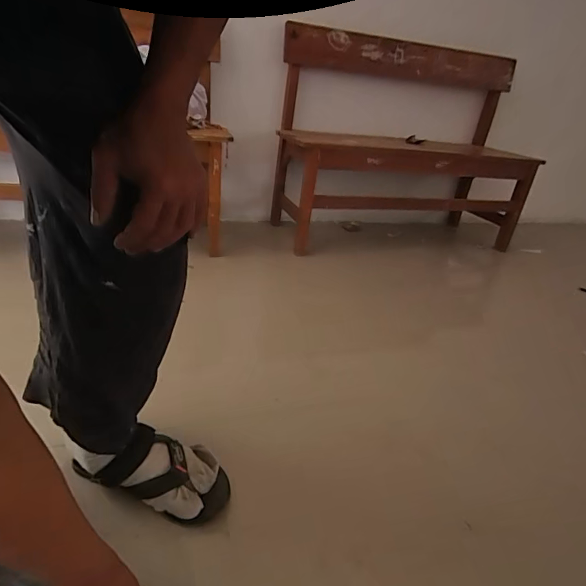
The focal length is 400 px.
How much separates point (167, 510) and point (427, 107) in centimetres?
187.7

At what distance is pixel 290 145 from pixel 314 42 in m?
0.391

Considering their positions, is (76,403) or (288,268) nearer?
(76,403)

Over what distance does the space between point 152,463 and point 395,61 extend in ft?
5.530

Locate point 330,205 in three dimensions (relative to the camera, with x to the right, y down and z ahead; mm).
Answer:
(143, -331, 1501)

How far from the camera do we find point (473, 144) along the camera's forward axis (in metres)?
1.947

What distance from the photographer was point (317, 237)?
190.4cm

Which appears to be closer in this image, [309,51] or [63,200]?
[63,200]

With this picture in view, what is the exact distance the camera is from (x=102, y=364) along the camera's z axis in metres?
0.513

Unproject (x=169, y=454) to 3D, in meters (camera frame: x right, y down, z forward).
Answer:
(-0.197, 0.257, 0.634)

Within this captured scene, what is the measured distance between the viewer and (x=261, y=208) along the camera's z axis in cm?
184.2

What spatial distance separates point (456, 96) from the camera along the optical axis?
1.806 meters

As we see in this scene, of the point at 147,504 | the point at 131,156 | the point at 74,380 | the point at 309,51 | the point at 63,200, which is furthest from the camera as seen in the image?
the point at 309,51

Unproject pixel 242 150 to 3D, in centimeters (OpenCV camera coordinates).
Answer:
(-22.7, -64.7, 180.4)

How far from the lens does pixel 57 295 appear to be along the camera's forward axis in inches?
19.60

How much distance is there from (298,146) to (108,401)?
3.914 feet

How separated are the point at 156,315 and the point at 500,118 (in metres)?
1.962

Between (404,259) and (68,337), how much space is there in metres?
1.626

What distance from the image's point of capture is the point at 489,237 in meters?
1.859

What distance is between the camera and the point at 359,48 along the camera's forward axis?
1.546 m

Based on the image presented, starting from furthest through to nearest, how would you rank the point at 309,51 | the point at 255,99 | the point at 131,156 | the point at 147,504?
the point at 255,99
the point at 309,51
the point at 147,504
the point at 131,156

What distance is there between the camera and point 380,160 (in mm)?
1481

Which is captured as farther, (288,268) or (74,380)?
(288,268)
